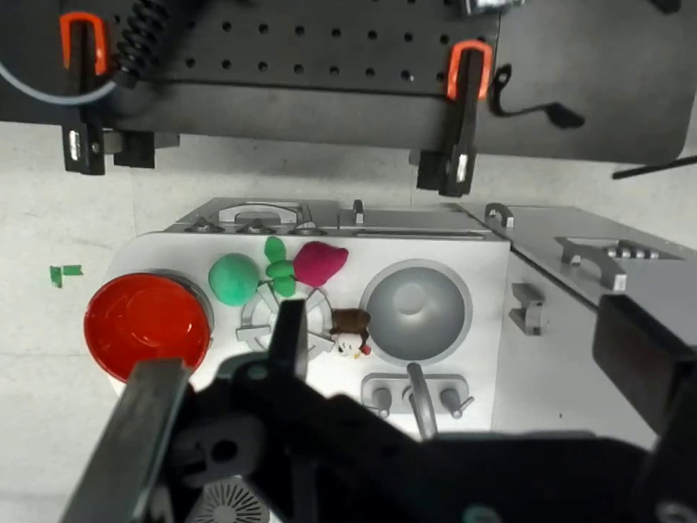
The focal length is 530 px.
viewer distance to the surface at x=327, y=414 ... 9.6cm
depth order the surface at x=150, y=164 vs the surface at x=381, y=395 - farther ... The surface at x=381, y=395
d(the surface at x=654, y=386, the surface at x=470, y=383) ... 69.1cm
